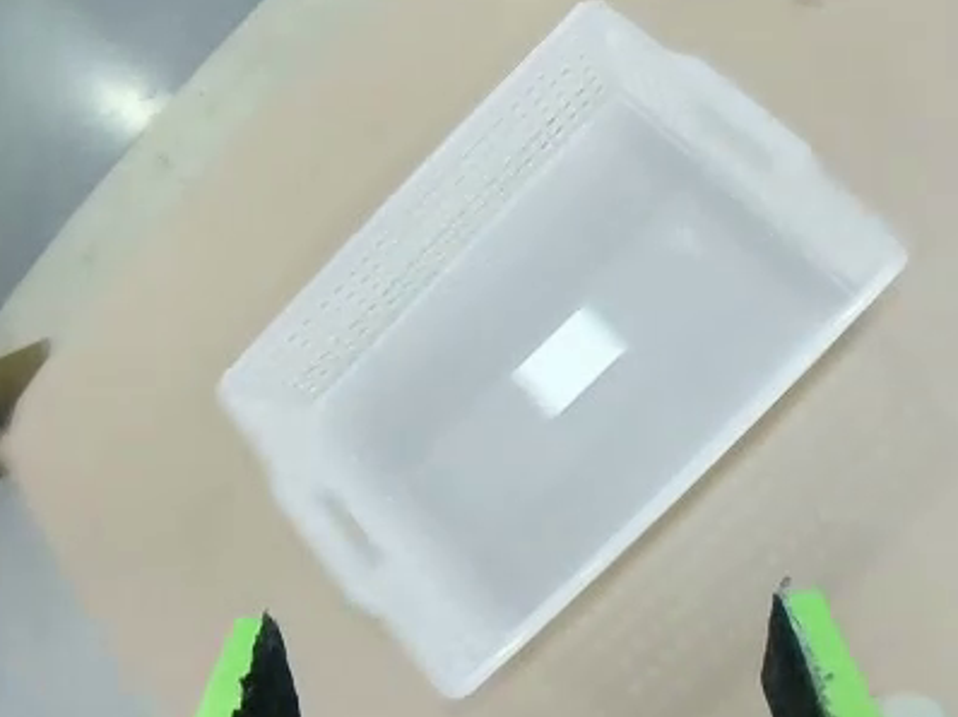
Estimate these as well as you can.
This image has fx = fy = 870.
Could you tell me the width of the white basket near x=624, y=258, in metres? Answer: About 0.214 m, judging by the image.
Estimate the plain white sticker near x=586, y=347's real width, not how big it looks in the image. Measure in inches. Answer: 1.3 in
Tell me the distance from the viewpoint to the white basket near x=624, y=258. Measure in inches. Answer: About 18.8 in from the camera.
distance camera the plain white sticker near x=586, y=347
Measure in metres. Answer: The depth is 0.475 m.
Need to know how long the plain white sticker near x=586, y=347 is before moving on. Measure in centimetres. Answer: Roughly 5.7 cm.
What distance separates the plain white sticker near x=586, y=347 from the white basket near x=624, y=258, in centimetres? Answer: approx 5.4 cm
